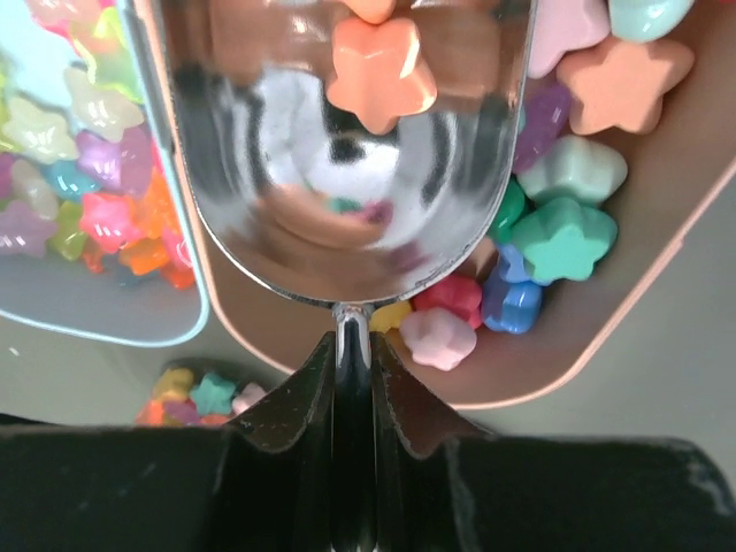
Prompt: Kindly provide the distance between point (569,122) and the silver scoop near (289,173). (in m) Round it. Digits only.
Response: 0.07

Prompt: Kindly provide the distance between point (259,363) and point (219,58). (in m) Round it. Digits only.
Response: 0.17

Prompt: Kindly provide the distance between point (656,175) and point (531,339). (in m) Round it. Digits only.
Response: 0.06

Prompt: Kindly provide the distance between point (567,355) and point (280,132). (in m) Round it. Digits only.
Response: 0.10

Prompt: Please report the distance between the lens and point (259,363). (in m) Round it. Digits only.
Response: 0.24

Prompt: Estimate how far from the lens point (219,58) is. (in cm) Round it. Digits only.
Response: 9

